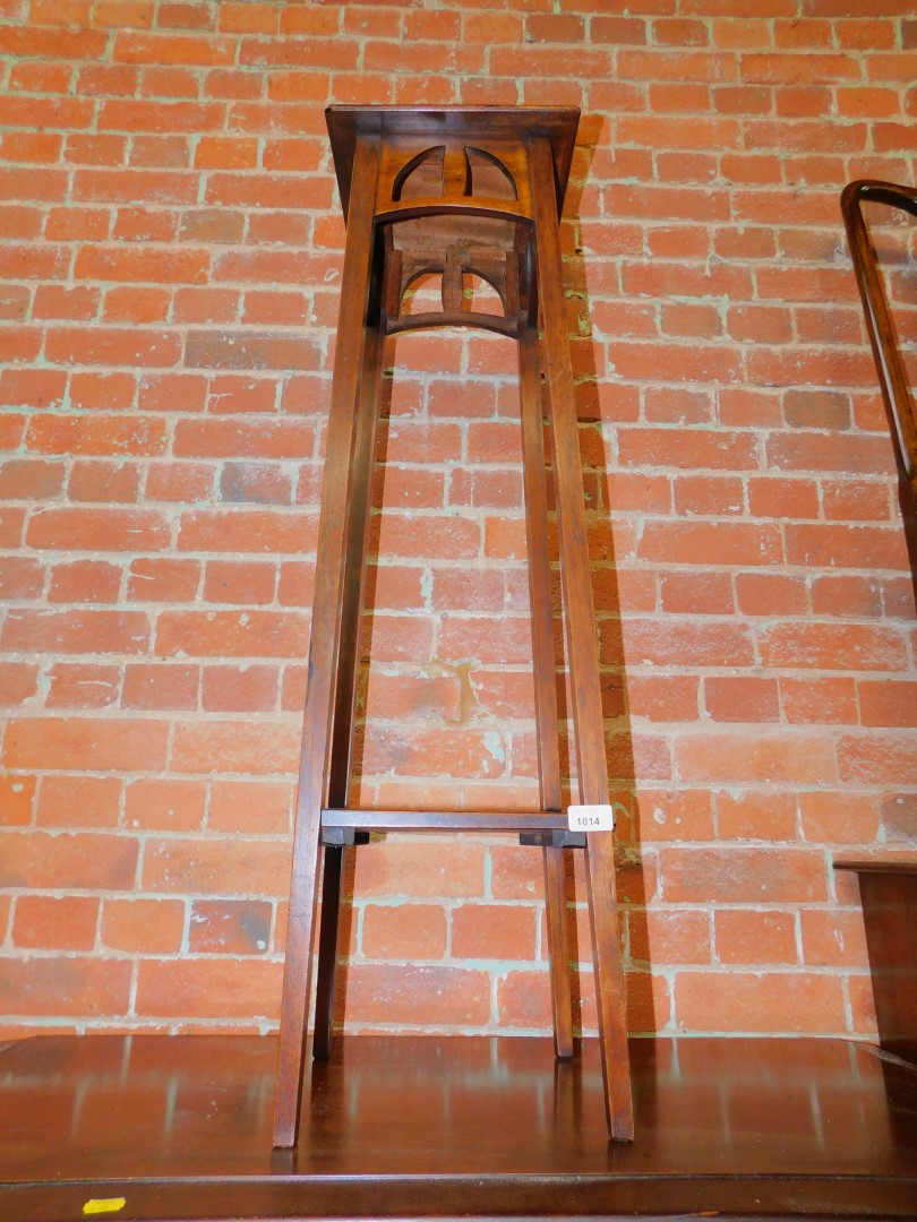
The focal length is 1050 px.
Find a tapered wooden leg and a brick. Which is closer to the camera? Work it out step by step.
Tapered wooden leg: at (325, 644), depth ≈ 106.4 cm
Brick: at (759, 1003), depth ≈ 133.5 cm
Compare the depths: 106.4 < 133.5
Closer: tapered wooden leg
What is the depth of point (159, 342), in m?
1.535
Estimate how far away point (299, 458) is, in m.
1.494
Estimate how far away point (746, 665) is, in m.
1.442
